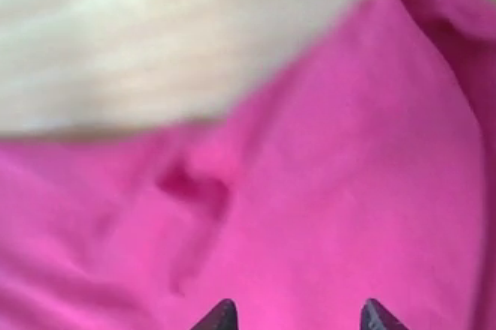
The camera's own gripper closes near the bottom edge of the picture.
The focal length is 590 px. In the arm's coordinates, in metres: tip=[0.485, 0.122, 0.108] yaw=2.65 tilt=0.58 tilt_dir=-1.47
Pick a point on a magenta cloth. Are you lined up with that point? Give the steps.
Magenta cloth: at (12, 275)
Where the gripper would land: (369, 220)
Error right in the image: about -0.199 m
Error up in the image: about -0.065 m
Image right, in the arm's axes = (cos(yaw), sin(yaw)) = (cos(2.65), sin(2.65)) = (-0.882, 0.472)
Image up, in the arm's axes = (-sin(yaw), cos(yaw)) = (-0.472, -0.882)
Move = error right * image right + error up * image up = -0.199 * (-0.882, 0.472) + (-0.065) * (-0.472, -0.882) = (0.206, -0.037) m
Goal = tip + move = (0.485, 0.122) + (0.206, -0.037) = (0.691, 0.085) m
Distance to move = sqrt(0.206^2 + (-0.037)^2) = 0.209 m
Lined up (within 0.02 m)? 0.209 >= 0.02, so no
